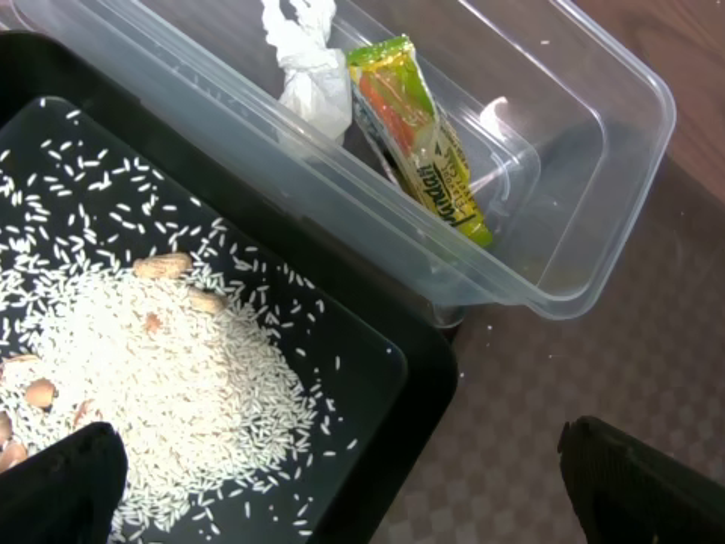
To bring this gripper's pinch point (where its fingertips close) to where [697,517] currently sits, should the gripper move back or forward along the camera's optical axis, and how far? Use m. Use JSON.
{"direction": "back", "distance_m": 0.034}

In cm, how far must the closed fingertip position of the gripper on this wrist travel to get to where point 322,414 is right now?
17.1

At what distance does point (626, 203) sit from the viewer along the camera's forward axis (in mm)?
222

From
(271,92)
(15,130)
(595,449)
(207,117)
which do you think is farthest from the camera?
(271,92)

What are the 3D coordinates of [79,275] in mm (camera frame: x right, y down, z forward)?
(-139, 2, 233)

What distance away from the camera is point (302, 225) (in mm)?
251

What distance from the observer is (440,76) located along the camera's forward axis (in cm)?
30.8

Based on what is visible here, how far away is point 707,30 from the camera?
1.369ft

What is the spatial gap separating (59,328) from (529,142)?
0.289 meters

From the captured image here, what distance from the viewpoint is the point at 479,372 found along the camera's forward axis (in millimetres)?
294

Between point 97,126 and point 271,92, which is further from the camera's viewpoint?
point 271,92

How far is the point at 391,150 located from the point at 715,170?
10.94 inches

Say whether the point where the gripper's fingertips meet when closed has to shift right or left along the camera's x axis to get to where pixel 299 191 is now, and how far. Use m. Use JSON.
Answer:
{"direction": "left", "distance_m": 0.024}

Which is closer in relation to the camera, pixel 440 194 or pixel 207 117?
pixel 207 117

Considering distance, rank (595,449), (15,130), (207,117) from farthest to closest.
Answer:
1. (15,130)
2. (207,117)
3. (595,449)

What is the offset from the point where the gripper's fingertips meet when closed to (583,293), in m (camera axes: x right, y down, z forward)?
(0.095, -0.025, 0.107)

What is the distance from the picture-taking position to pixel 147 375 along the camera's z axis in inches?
9.24

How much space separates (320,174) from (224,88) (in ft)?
0.160

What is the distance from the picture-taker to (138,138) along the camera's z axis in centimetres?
24.4

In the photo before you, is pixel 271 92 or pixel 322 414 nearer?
pixel 322 414

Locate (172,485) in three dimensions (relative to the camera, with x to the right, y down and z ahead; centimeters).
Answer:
(-9.2, 10.3, 23.1)

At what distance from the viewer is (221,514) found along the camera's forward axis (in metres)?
0.236

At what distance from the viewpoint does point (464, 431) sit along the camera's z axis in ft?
0.928

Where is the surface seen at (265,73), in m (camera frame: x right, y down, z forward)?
(-0.057, -0.116, 0.283)

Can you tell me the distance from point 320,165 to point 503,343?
17.3 cm

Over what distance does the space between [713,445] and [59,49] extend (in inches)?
17.90

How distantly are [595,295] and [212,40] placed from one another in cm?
24.2
